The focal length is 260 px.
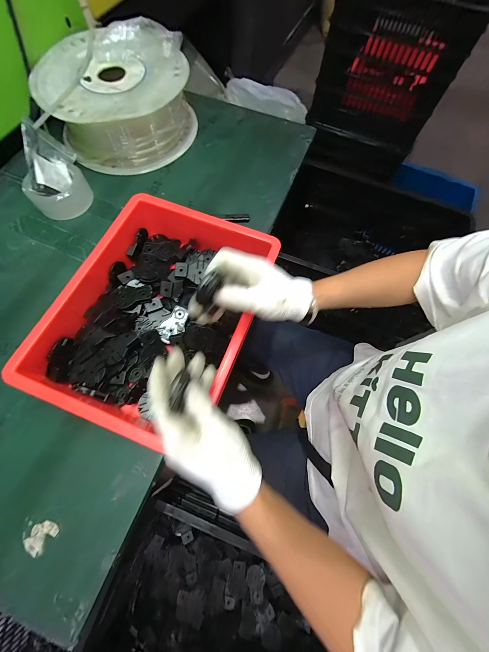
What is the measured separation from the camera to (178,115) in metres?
0.601

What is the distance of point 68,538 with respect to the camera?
0.327 metres

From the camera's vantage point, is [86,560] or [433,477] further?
[86,560]

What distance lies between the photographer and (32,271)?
47.0 centimetres

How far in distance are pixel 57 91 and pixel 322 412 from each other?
773 millimetres

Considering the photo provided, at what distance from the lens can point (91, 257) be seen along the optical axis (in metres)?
0.439

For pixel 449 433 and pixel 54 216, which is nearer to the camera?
pixel 449 433

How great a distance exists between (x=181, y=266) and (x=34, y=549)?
1.394 feet

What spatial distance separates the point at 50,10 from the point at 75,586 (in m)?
1.028

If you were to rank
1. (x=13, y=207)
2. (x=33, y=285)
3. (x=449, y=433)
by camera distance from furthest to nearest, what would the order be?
(x=13, y=207) → (x=33, y=285) → (x=449, y=433)

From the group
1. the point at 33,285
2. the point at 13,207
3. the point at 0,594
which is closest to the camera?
the point at 0,594

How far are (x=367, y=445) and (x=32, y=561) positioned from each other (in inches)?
16.65

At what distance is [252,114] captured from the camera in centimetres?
63.8

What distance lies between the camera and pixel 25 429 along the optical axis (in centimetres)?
37.2

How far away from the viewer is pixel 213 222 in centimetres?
42.3

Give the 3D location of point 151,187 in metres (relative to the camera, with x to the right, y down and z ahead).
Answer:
(-0.201, -0.298, 0.552)

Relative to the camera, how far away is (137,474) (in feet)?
1.174

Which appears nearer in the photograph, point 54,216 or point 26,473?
point 26,473

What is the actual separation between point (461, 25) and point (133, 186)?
29.37 inches

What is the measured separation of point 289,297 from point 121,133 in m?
0.561

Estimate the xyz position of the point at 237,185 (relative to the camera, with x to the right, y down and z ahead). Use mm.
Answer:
(-16, -316, 574)

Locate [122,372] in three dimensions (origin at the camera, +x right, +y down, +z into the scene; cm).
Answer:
(-18.5, 7.0, 38.6)

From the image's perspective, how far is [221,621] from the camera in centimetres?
55.8
